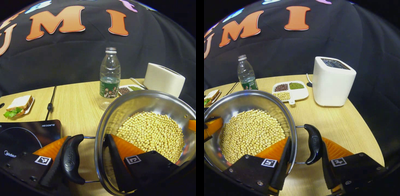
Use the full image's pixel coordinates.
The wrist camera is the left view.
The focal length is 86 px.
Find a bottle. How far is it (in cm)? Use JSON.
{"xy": [109, 73], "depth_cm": 21.5}
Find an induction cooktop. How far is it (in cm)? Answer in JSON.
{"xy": [21, 136], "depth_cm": 14.7}
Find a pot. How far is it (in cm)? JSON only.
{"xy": [147, 100], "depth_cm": 19.0}
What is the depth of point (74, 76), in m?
0.504
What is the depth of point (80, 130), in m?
0.235
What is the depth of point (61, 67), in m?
0.451
